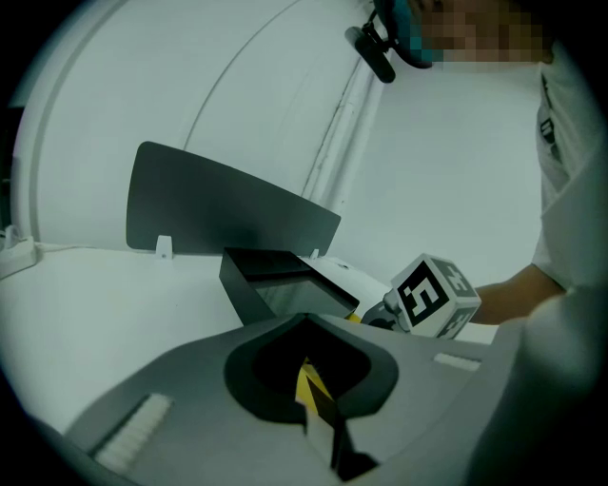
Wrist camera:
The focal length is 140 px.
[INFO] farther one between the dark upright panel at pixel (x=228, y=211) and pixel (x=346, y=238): Pixel (x=346, y=238)
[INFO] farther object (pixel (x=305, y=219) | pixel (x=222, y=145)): Pixel (x=305, y=219)
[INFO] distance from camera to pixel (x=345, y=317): 0.247 metres
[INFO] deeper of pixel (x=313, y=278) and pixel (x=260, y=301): Pixel (x=313, y=278)
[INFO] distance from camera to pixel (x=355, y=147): 0.723 metres
